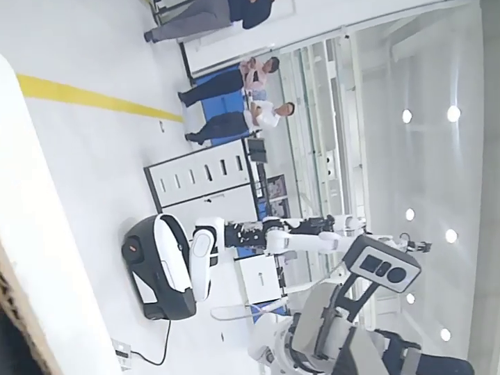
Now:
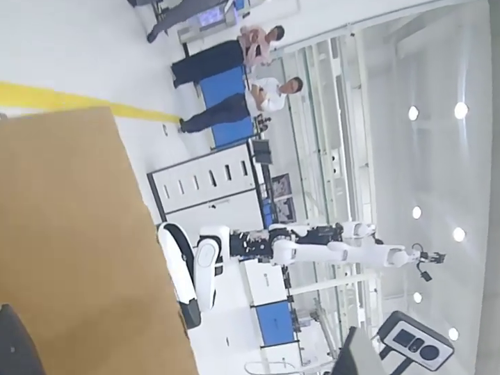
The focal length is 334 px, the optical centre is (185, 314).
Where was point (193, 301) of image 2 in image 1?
[188, 290]
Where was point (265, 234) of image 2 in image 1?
[259, 225]
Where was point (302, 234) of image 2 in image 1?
[294, 226]
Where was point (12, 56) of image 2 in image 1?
[16, 46]
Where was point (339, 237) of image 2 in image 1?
[331, 228]
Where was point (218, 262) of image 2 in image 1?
[213, 253]
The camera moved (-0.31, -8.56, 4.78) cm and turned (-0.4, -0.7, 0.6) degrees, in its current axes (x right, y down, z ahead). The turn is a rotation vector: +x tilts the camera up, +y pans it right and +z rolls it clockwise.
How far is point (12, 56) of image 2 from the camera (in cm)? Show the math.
In image 1: (16, 46)
Lens distortion: too large to triangulate
Depth ≈ 140.8 cm
